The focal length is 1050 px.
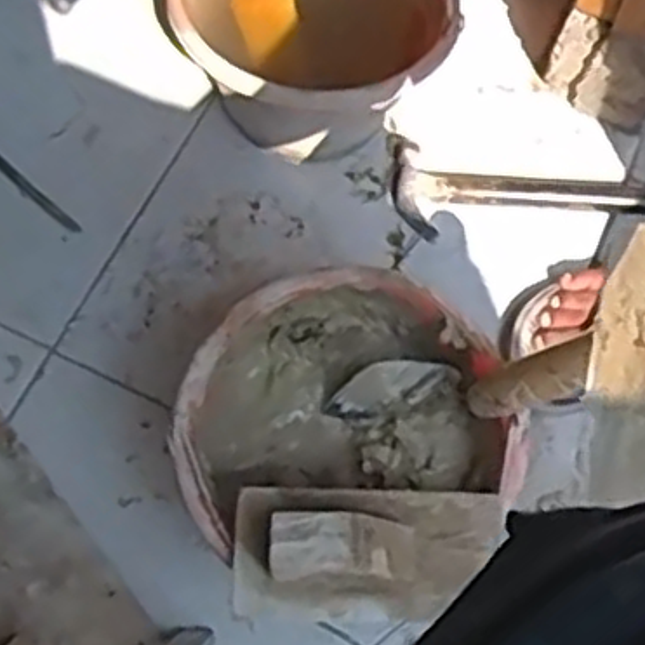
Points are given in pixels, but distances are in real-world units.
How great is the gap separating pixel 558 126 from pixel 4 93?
563 millimetres

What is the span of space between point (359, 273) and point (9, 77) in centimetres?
49.3

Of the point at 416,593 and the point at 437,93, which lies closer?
the point at 416,593

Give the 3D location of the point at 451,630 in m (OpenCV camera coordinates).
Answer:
(0.030, 0.073, 0.257)

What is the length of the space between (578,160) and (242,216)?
330mm

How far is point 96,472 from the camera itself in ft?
2.932

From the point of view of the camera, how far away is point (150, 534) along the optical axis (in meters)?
0.879

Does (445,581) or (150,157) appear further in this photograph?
(150,157)

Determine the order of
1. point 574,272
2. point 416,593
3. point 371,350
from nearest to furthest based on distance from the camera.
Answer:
point 416,593 < point 371,350 < point 574,272

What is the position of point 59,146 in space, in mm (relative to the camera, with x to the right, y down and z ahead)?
(-259, -173, 1020)

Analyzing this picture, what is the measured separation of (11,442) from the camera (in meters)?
0.893

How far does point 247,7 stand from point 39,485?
17.96 inches

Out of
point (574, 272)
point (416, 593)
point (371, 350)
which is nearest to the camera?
point (416, 593)

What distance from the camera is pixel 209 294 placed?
95.6cm

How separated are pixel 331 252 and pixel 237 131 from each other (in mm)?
161

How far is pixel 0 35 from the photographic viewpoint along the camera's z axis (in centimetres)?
108.4

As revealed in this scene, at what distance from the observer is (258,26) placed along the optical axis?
3.054 feet

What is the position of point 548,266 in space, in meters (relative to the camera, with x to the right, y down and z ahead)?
(0.210, -0.052, 0.979)

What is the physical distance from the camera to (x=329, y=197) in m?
1.007

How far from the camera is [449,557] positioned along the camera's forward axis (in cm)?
71.4

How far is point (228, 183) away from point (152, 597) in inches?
15.16

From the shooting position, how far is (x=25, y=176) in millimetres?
1005

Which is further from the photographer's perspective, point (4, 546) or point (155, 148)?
point (155, 148)
